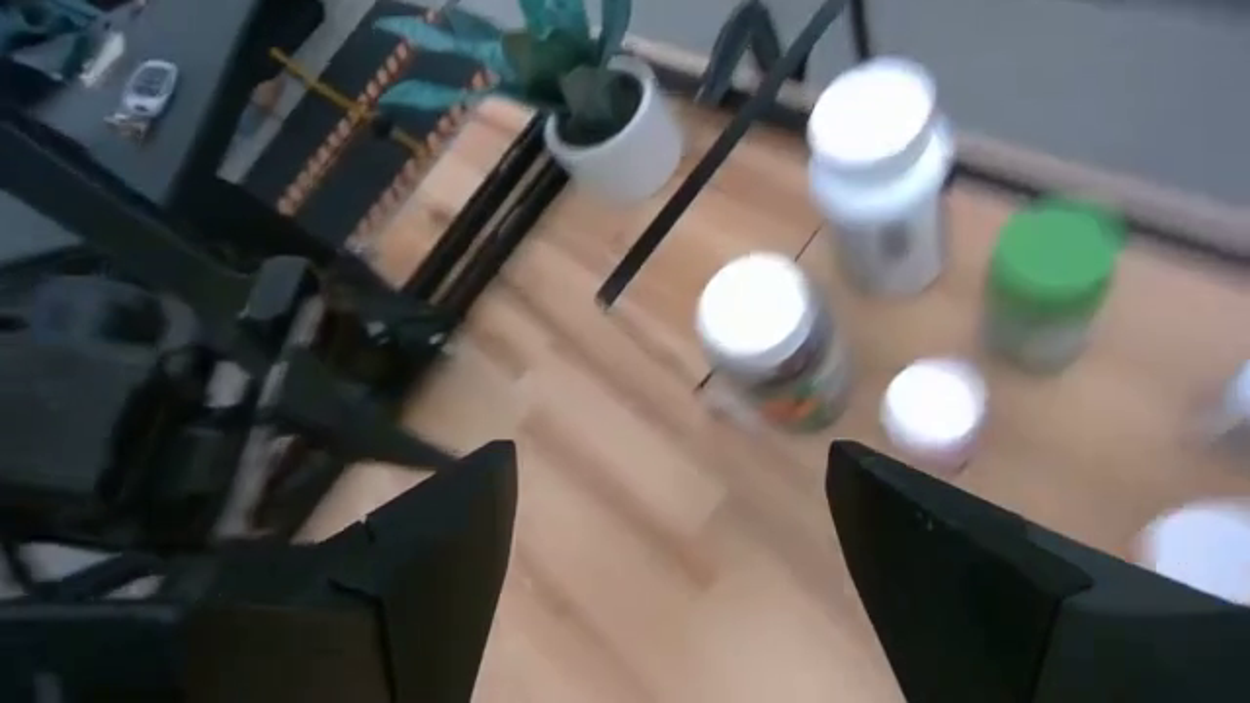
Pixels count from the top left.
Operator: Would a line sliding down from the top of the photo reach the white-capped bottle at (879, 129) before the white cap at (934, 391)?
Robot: yes
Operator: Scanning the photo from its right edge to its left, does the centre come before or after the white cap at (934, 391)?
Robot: after
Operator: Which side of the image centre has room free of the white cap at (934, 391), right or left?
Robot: left
